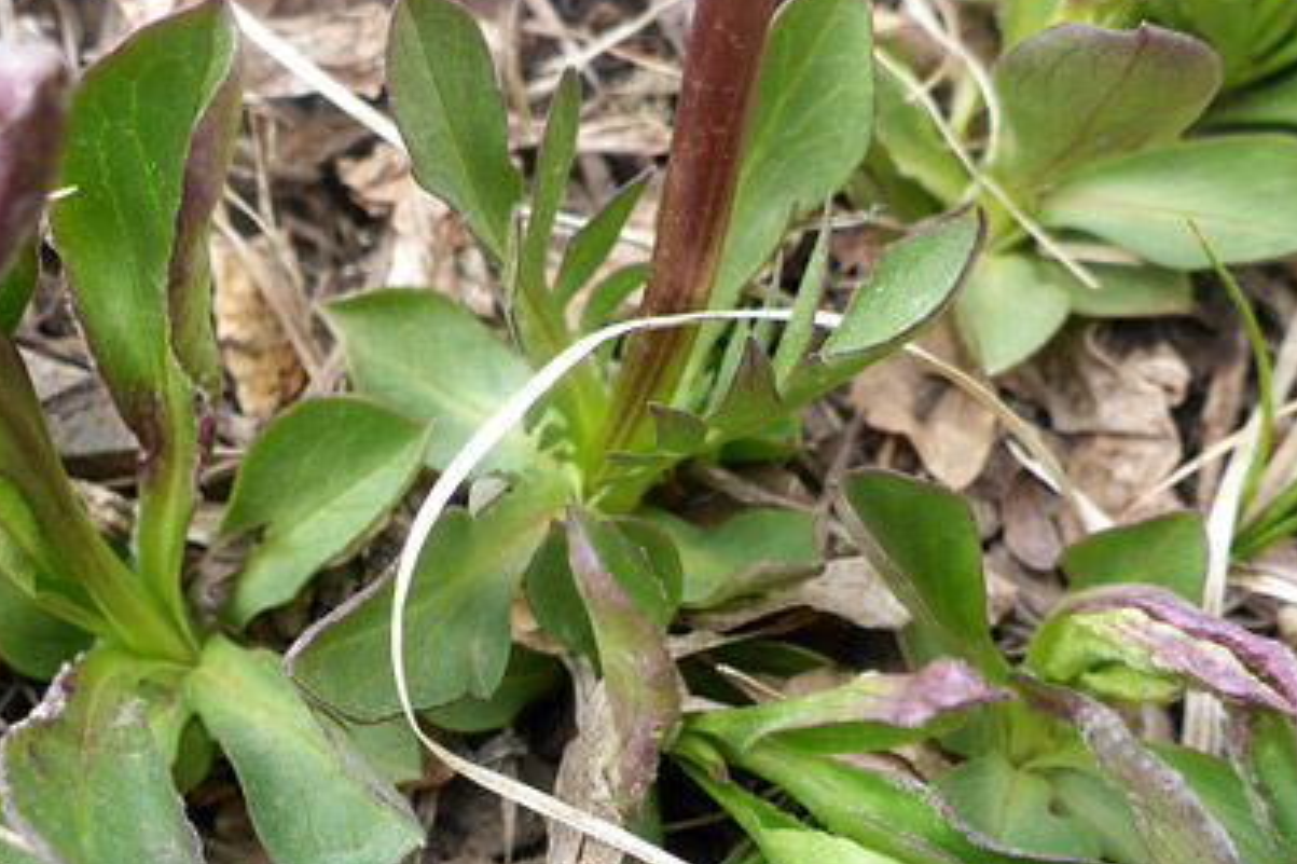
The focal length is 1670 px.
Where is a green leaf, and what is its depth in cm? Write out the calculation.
Location: (156, 250)
Endpoints: (156, 24), (182, 639)
Size in the image = sqrt((182 - 156)^2 + (639 - 24)^2) = 616 px
Actual size ≈ 5.2 cm
Depth = focal length * actual size / size in the image = 1670 * 5.2 / 616 = 14.1 cm
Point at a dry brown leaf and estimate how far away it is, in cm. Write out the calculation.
Location: (823, 597)
Endpoints: (690, 616), (891, 593)
Size in the image = sqrt((891 - 690)^2 + (616 - 593)^2) = 202 px
Actual size ≈ 2.0 cm
Depth = focal length * actual size / size in the image = 1670 * 2.0 / 202 = 16.5 cm
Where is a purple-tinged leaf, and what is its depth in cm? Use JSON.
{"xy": [949, 846], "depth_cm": 13.7}
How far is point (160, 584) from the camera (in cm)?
15.4
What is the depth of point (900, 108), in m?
0.18
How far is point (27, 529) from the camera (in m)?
0.14
